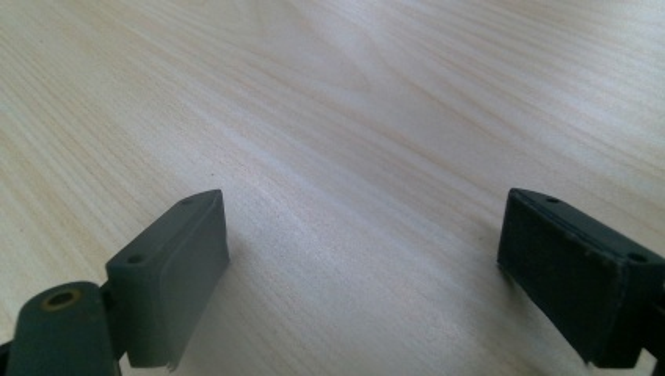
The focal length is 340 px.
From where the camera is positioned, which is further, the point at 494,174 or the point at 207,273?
the point at 494,174

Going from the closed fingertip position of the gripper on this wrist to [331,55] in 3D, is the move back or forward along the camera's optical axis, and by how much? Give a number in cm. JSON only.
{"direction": "forward", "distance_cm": 3.0}

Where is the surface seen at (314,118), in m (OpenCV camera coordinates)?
(-0.007, -0.026, 0.128)

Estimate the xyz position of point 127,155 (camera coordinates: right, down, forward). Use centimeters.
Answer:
(-7.3, -1.1, 12.2)

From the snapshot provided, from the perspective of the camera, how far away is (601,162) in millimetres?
117

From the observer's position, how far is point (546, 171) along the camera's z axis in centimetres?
11.6

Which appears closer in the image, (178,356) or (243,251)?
(178,356)

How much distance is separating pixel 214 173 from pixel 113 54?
0.080m

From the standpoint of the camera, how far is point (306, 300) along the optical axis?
0.323ft

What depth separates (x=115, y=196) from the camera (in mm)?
115

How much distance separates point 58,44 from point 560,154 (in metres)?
0.210

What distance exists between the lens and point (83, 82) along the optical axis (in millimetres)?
139

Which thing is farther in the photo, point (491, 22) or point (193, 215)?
point (491, 22)

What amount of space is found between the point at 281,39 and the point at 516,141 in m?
0.104

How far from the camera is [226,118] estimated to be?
5.07 inches

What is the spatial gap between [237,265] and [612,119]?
0.143 metres

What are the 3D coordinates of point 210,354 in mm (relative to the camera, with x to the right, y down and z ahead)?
(-33, 46, 92)

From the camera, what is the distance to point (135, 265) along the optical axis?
5.9 cm

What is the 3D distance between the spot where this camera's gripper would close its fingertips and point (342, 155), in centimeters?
2.0

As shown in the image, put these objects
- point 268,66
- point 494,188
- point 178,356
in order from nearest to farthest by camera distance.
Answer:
point 178,356 < point 494,188 < point 268,66

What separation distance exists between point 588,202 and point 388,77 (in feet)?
0.272

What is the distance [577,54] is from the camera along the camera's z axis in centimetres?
14.1

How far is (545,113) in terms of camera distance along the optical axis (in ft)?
0.417

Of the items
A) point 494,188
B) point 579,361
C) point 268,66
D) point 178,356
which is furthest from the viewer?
point 268,66

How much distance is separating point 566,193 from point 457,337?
62 mm

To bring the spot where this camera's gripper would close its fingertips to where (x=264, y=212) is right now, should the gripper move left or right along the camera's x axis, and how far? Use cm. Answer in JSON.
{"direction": "left", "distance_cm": 3.1}

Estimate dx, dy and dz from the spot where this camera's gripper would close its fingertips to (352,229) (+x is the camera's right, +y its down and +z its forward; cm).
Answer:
(-0.2, 0.7, -0.5)
